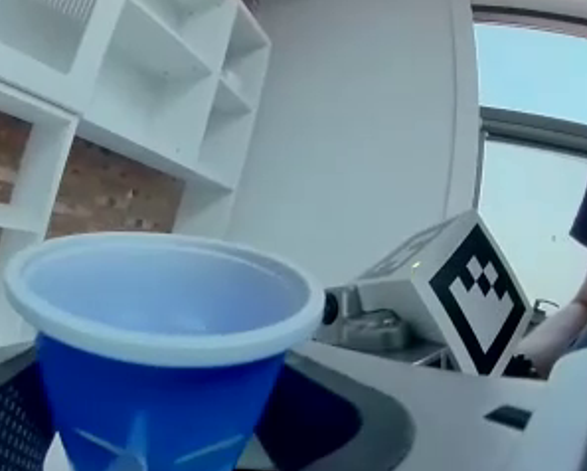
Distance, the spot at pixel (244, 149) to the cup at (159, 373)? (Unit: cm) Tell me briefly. Roughly 114.5 centimetres.
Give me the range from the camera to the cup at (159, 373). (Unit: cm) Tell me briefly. Approximately 4.8 centimetres.
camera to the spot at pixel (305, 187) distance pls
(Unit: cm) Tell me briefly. 133.8 centimetres or so.
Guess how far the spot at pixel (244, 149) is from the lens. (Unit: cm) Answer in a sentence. I'd estimate 112.5 centimetres.
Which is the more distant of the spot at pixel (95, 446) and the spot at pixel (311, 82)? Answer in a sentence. It would be the spot at pixel (311, 82).
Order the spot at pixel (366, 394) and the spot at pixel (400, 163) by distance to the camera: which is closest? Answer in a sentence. The spot at pixel (366, 394) is nearer the lens.
